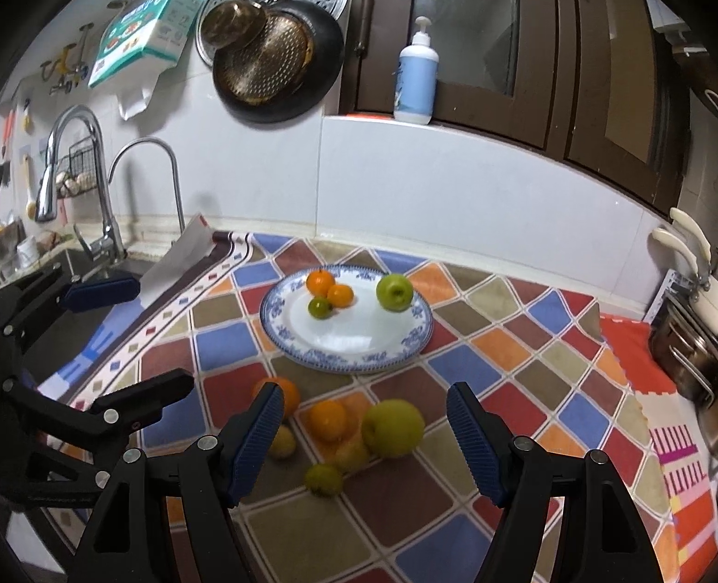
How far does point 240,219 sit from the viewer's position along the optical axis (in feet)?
1.620

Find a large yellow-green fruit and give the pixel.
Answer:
[393, 427]

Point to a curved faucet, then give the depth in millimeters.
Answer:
(176, 179), 370 millimeters

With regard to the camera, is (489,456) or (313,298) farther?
(313,298)

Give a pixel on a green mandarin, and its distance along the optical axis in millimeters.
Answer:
(319, 307), 344 millimeters

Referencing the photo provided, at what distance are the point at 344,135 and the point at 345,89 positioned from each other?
111 millimetres

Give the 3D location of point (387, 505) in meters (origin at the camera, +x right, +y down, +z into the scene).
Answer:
(0.021, 0.161, 0.170)

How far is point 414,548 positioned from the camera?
138 mm

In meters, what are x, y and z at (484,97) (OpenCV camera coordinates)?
(0.205, -0.328, 0.360)

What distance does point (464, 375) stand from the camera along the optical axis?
0.960ft

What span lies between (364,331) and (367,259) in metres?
0.146

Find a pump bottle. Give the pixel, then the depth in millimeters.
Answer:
(416, 78), 323 millimeters

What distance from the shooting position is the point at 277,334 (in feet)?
1.015

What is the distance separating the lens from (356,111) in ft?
1.374

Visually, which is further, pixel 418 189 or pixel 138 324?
pixel 418 189

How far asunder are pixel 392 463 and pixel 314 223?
38.6cm

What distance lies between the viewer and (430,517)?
16.1 centimetres

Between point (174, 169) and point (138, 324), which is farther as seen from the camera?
point (174, 169)

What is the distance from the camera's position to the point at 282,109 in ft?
1.169

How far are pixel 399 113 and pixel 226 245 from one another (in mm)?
376

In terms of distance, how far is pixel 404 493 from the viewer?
17.9 cm

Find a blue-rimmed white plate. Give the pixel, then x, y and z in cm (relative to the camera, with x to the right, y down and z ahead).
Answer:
(351, 327), at (-0.9, 4.4, 34.7)

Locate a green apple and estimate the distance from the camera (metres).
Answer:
(394, 291), 0.361 metres
